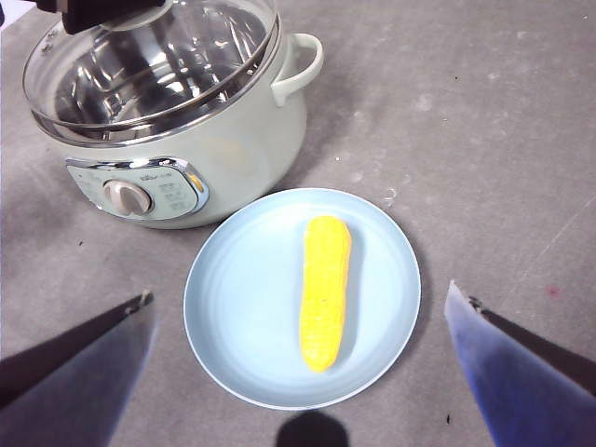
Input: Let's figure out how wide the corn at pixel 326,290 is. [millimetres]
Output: Around 34 millimetres.
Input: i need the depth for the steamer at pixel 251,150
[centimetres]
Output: Around 37.0 centimetres.
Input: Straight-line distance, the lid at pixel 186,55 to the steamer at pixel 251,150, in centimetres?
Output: Around 19.6 centimetres.
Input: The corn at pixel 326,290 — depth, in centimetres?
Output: Around 32.9 centimetres.
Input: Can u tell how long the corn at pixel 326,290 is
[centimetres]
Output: Around 12.9 centimetres.
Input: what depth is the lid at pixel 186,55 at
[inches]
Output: Around 19.2 inches.
